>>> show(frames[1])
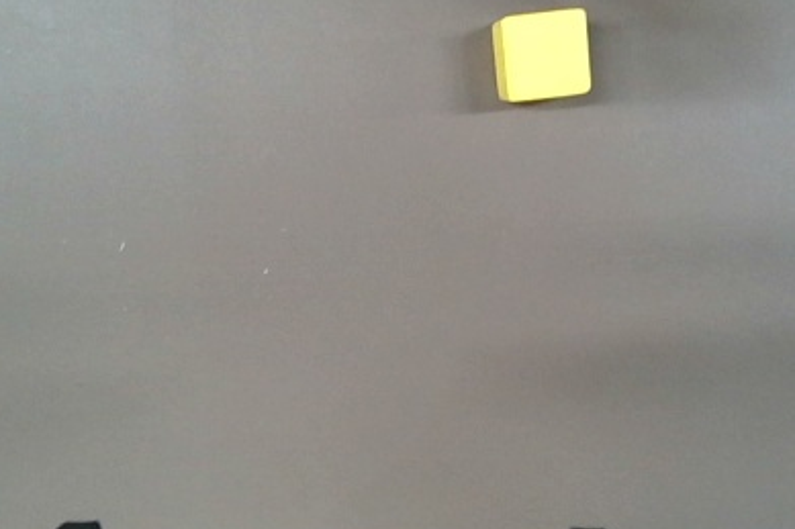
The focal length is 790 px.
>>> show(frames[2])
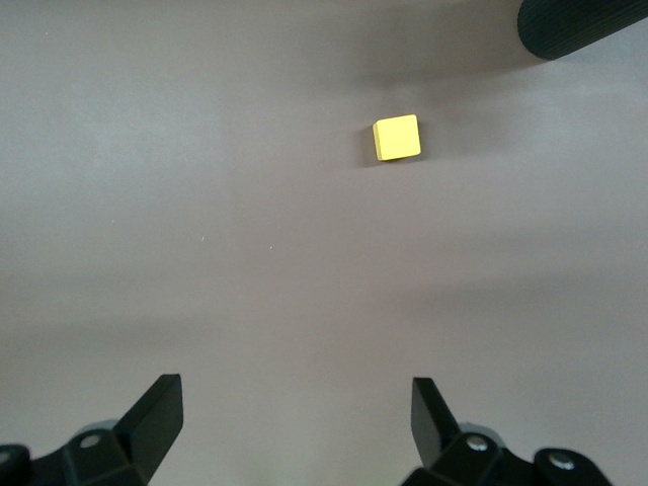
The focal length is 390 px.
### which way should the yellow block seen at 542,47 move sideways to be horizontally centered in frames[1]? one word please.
left

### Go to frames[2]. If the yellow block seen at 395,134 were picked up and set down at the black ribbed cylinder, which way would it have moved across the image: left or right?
right

